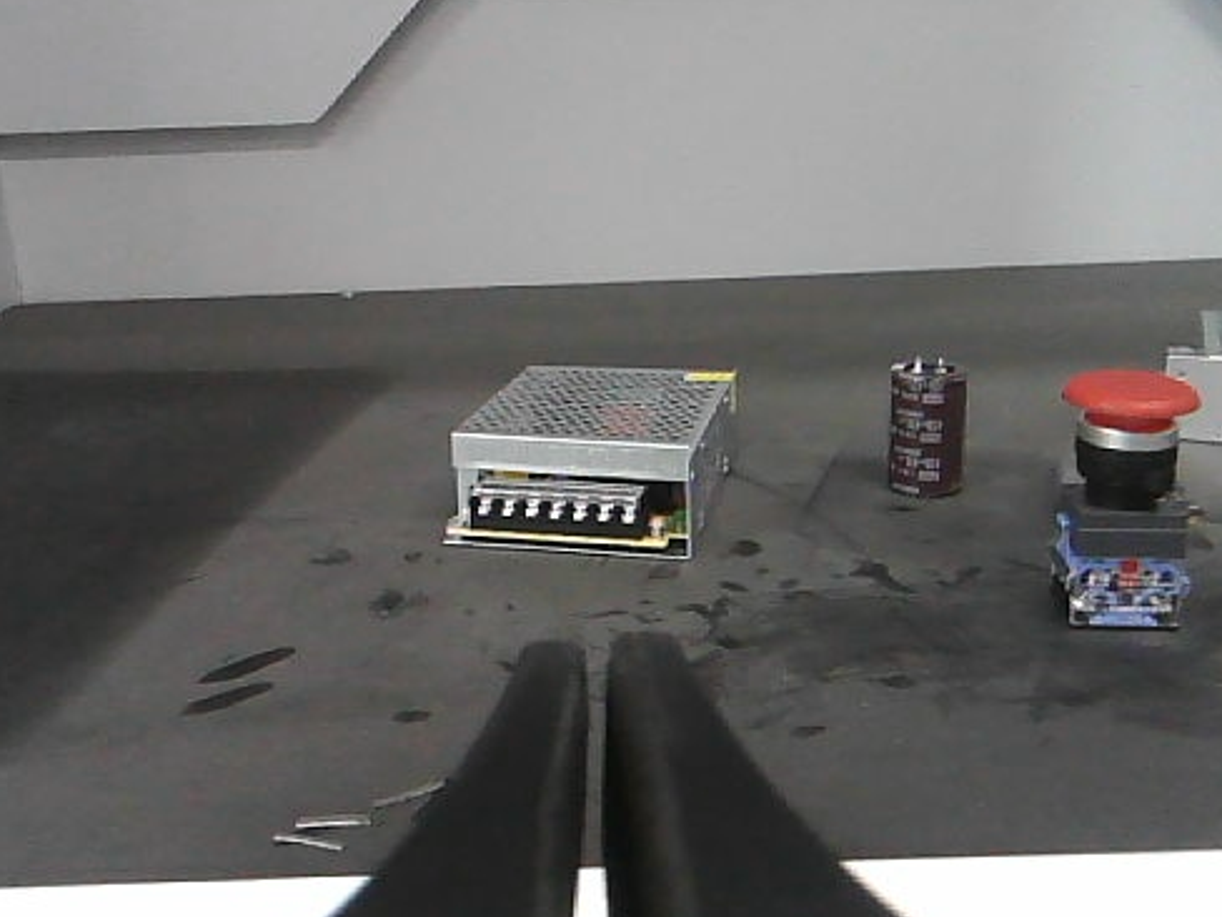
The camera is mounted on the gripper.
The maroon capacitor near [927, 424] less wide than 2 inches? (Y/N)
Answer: Y
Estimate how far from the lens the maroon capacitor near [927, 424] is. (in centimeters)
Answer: 50.2 centimeters
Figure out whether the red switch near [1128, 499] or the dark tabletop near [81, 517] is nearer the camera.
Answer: the red switch
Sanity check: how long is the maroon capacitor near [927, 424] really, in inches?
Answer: 2.2 inches
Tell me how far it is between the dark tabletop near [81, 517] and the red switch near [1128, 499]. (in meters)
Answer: 0.408 meters
